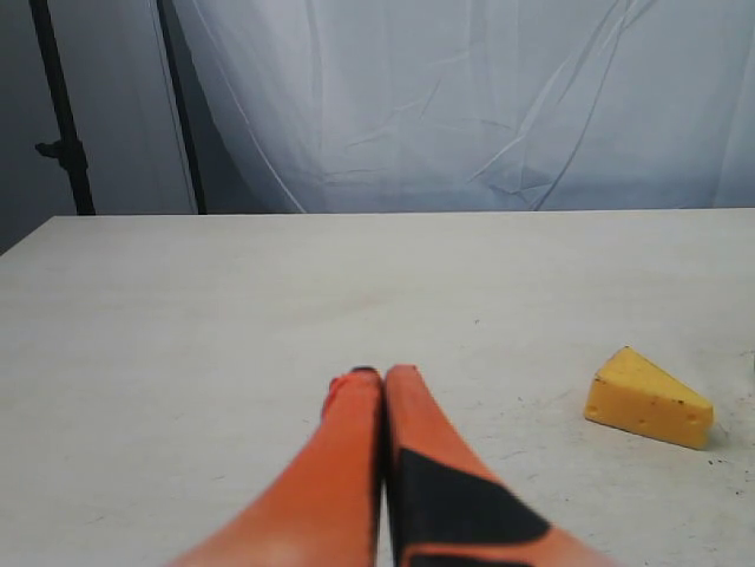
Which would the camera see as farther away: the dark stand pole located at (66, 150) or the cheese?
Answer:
dark stand pole
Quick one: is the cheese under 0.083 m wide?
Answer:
Yes
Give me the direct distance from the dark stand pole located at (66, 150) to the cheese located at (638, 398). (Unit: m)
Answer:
0.688
